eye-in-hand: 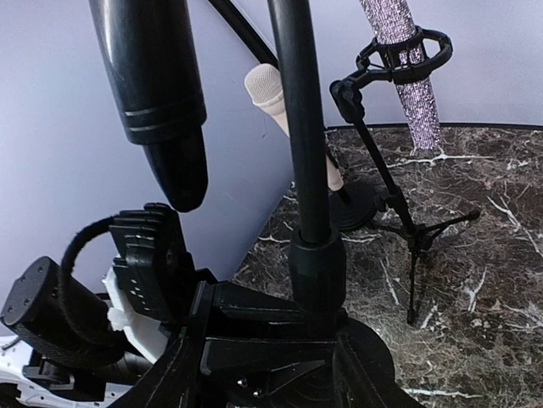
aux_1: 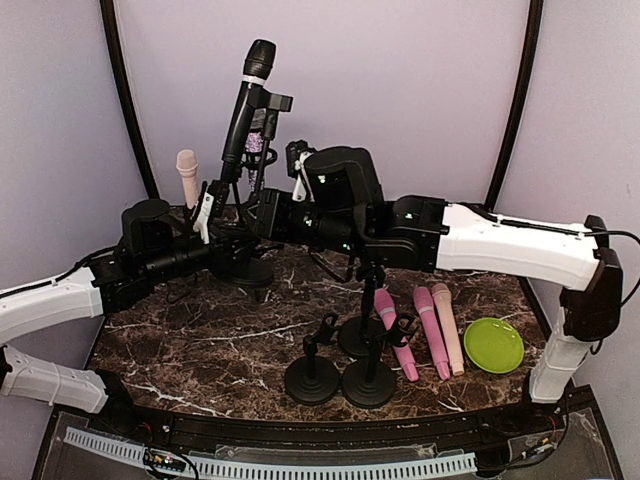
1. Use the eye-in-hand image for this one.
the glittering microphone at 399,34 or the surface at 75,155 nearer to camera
The glittering microphone at 399,34.
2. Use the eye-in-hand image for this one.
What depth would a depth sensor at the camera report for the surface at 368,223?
That's 19.7 inches.
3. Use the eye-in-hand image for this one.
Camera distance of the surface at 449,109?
The depth is 19.7 inches.
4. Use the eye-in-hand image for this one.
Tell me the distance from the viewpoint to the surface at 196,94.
3.7 inches, roughly.
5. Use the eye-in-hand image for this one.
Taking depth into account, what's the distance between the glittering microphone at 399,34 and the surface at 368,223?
About 13.8 inches.
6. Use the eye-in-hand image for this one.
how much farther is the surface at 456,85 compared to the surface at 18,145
The surface at 456,85 is farther by 2.6 inches.
